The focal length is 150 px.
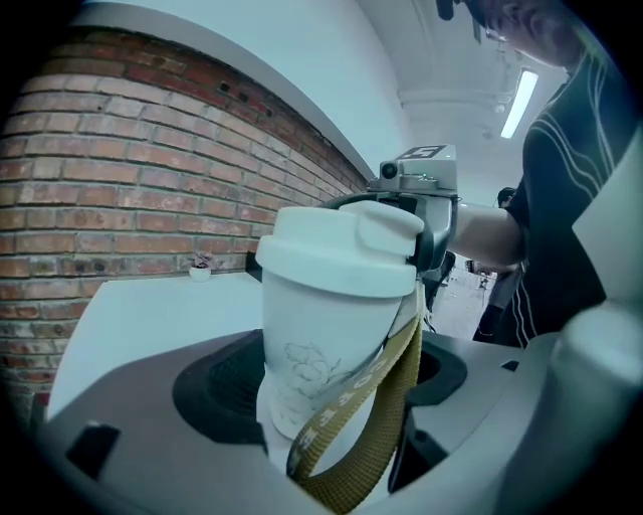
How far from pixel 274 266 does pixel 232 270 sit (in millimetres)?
523

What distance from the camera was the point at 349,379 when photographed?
6.6 cm

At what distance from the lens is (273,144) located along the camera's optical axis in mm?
491

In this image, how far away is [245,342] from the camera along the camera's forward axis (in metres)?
0.068

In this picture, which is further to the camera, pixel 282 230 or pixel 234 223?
pixel 234 223

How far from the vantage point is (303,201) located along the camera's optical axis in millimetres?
693

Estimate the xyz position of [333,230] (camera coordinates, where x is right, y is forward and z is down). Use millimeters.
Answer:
(4, 53, -9)

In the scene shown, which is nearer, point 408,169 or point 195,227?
point 408,169

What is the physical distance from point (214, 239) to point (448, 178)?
0.554 meters

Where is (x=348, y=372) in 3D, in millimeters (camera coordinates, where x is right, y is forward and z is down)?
(13, 64, 58)

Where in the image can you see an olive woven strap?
(355,408)

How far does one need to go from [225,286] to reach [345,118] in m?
0.860

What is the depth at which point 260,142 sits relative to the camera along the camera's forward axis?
0.449 metres

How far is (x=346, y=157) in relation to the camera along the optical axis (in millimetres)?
808

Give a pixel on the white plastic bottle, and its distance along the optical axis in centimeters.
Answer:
(319,342), 5.9 centimeters

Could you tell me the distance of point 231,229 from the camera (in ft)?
1.501

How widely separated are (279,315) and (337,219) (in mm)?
48

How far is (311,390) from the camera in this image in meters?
0.068

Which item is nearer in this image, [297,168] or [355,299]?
[355,299]
